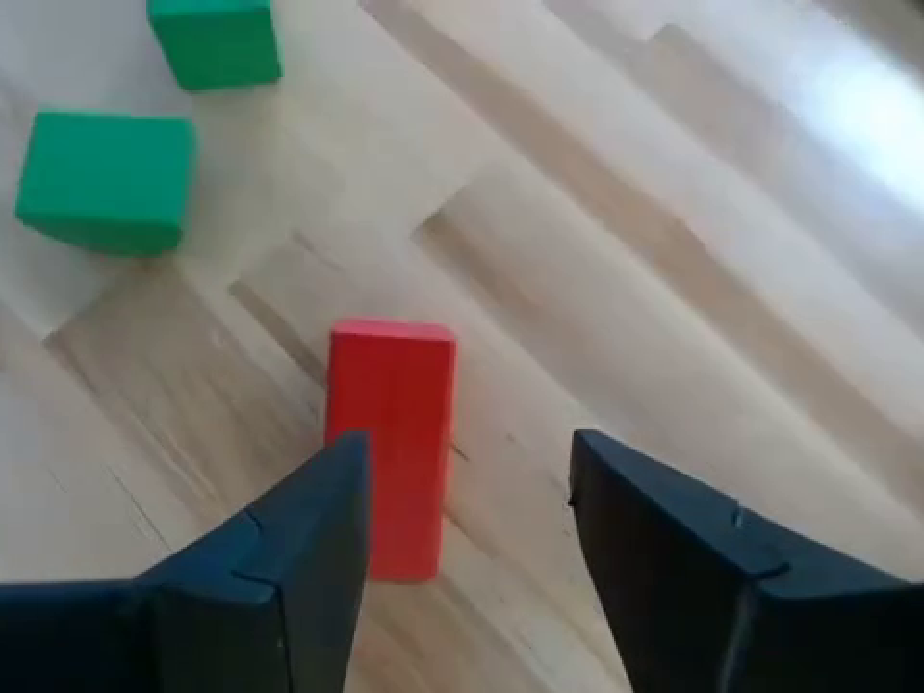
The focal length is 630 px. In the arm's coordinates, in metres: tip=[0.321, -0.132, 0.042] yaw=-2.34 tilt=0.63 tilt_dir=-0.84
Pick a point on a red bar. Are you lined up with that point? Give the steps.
Red bar: pixel (391, 441)
Spot straight below the gripper: (451, 476)
Offset right in the image ≈ -0.016 m
Offset up in the image ≈ 0.005 m
Image right, in the arm's axes = (cos(yaw), sin(yaw)) = (cos(-2.34), sin(-2.34)) = (-0.696, -0.718)
Image up, in the arm's axes = (-sin(yaw), cos(yaw)) = (0.718, -0.696)
Move = offset right × image right + offset up × image up = -0.016 × (-0.696, -0.718) + 0.005 × (0.718, -0.696) = (0.015, 0.008) m
New position = tip + move = (0.321, -0.132) + (0.015, 0.008) = (0.336, -0.124) m
Length of the move = √(0.015² + 0.008²) = 0.017 m
Lined up (within 0.02 m)? 0.017 < 0.02, so yes
